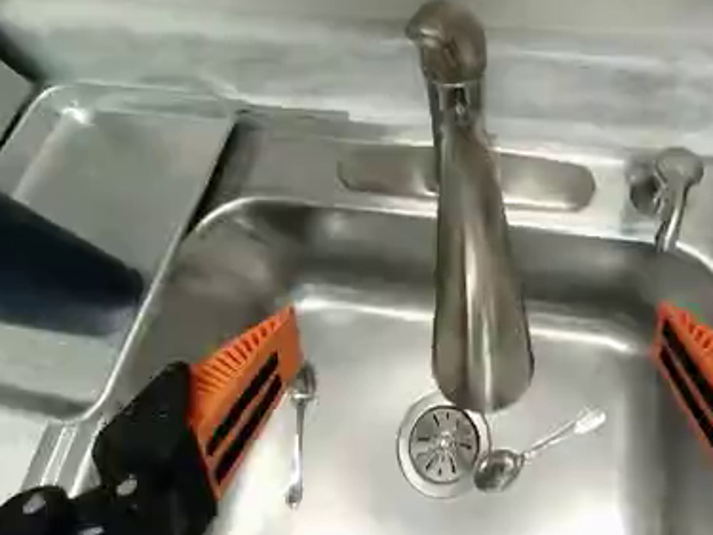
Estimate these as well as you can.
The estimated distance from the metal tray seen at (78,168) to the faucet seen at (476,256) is 52.5 cm.
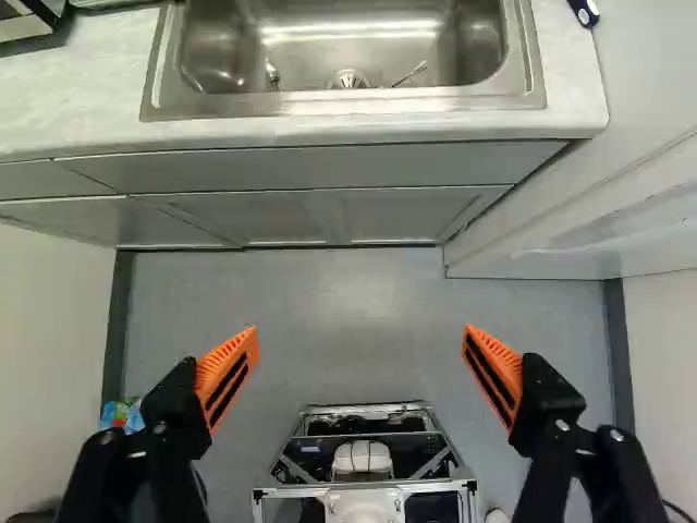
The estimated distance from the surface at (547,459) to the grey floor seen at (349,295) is 113.3 cm.
